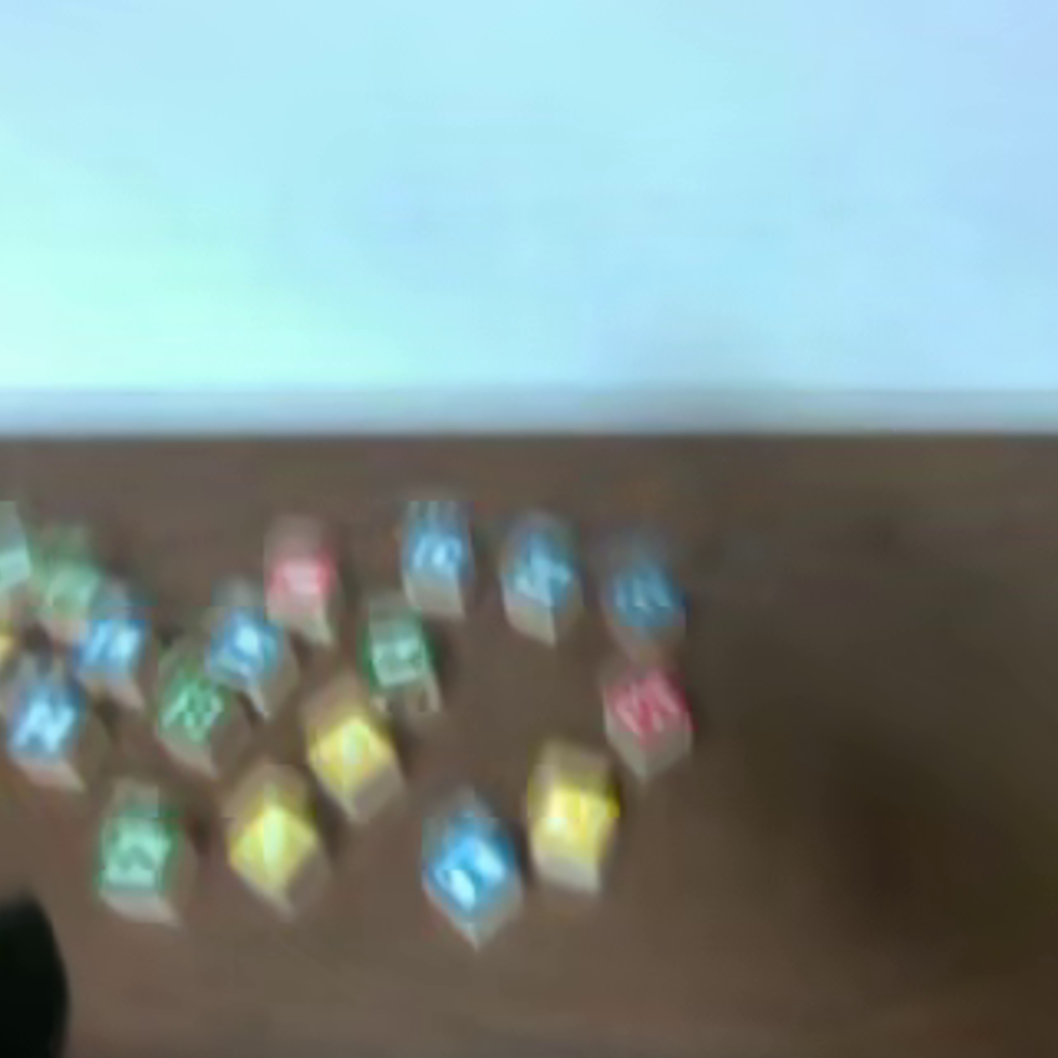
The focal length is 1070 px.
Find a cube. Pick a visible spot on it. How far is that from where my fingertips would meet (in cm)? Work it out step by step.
Where the fingertips would meet: pixel (567, 954), depth ≈ 9.5 cm
Cube: pixel (466, 852), depth ≈ 44.5 cm
Forward = object depth - fingertip depth = 44.5 - 9.5 = 35.0 cm
Right of the fingertips ≈ -4.3 cm
Down from the fingertips ≈ 8.6 cm
Distance = √(forward² + right² + down²) = √(35.0² + (-4.3)² + 8.6²) = 36.3 cm
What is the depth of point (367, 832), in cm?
48.4
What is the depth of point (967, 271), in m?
0.553
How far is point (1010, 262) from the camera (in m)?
0.547
